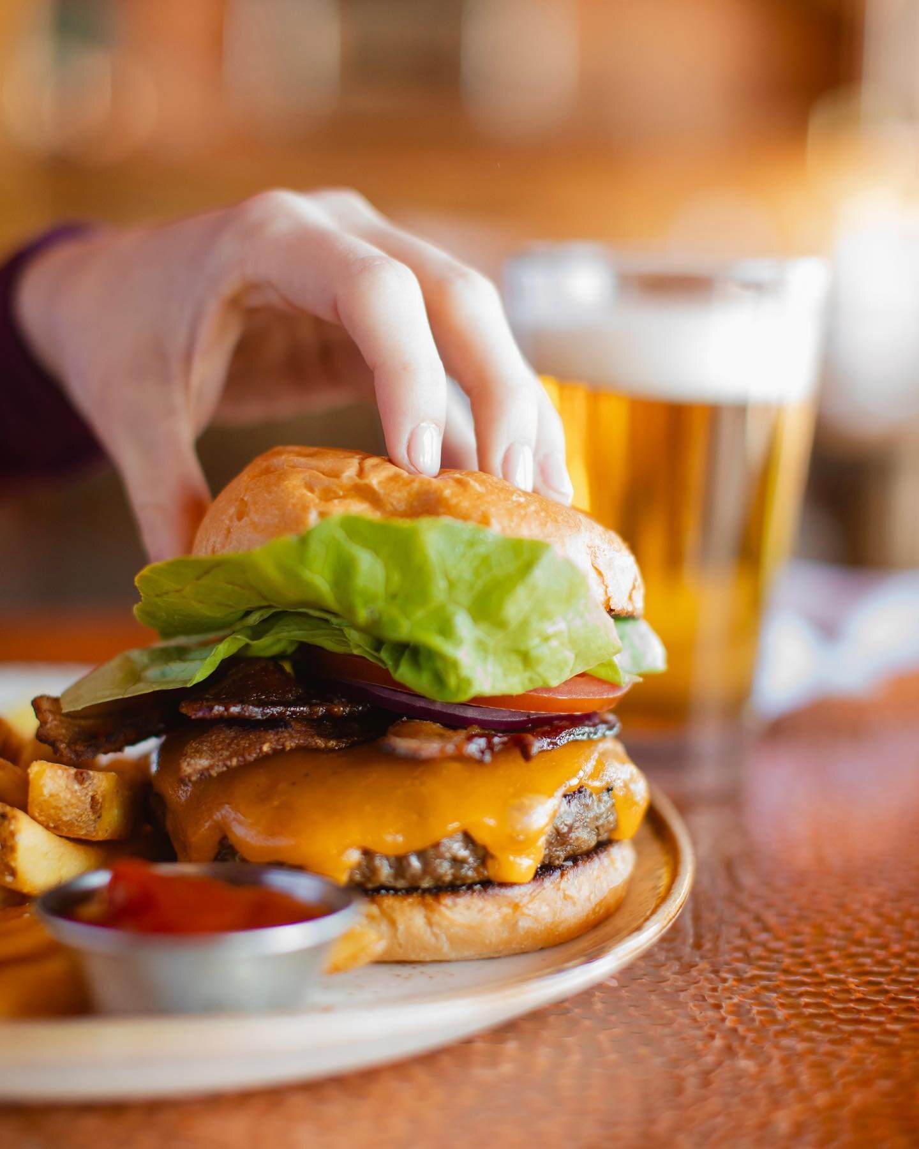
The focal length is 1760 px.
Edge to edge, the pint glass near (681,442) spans 0.080 meters.
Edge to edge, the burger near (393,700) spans 0.124 meters.
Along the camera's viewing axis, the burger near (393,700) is 0.419 meters out.
